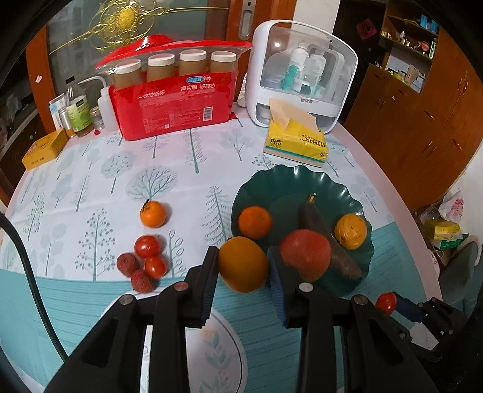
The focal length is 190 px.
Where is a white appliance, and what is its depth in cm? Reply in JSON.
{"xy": [312, 100], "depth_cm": 36.4}
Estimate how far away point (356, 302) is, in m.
0.061
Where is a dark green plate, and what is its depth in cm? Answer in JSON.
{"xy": [280, 189], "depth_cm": 31.6}
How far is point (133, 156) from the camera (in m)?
0.341
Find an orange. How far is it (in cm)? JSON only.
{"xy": [254, 220], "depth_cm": 23.4}
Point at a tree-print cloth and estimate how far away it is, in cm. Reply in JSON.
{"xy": [83, 190], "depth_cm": 27.4}
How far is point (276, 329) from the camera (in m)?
0.191
